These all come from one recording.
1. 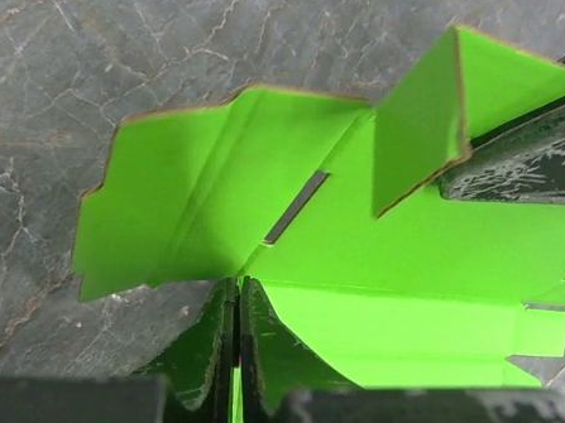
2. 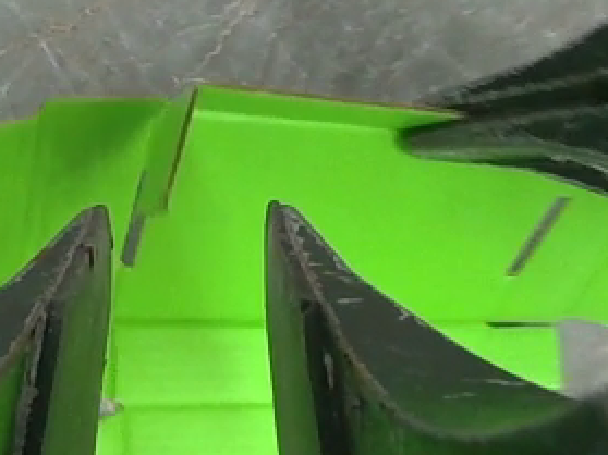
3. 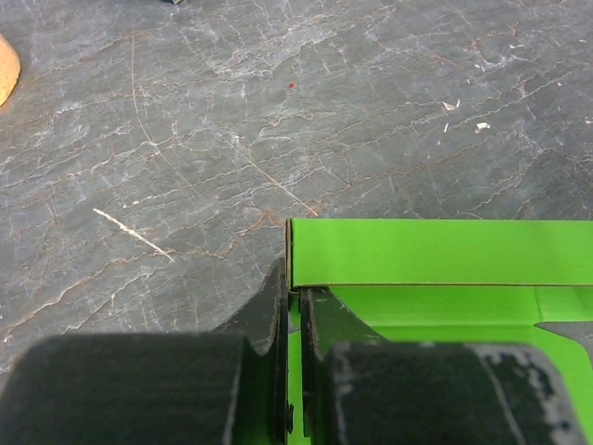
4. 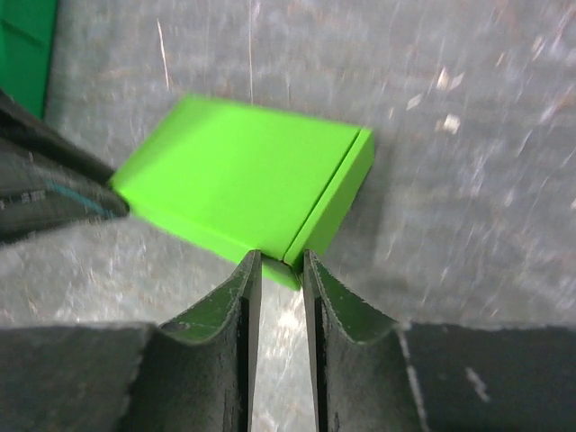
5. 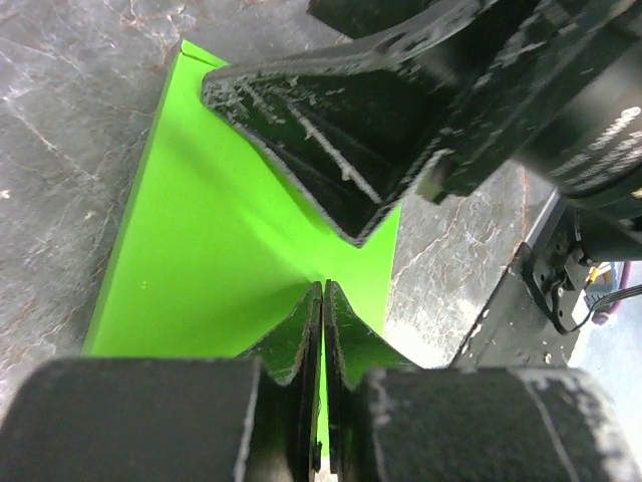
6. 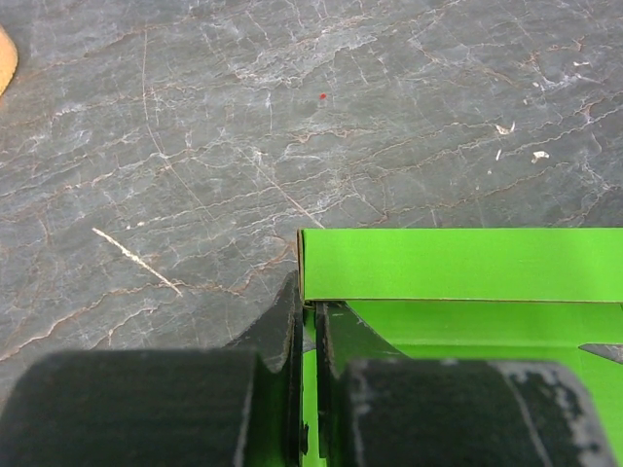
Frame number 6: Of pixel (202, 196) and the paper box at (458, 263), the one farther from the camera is pixel (202, 196).
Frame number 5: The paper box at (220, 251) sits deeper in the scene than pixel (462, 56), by 0.050 metres.
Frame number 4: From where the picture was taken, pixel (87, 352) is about 0.032 metres away.
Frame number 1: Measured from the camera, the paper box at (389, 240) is 0.148 metres away.
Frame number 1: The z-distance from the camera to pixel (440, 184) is 0.125 metres.
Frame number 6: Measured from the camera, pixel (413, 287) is 0.111 metres away.
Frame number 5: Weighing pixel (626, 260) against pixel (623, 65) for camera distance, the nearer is pixel (623, 65).
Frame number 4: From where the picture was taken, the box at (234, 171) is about 0.177 metres away.
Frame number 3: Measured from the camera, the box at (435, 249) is 0.116 metres away.
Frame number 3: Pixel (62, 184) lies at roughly 0.242 metres from the camera.
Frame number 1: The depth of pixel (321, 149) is 0.108 metres.
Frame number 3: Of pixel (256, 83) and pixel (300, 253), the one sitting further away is pixel (256, 83).
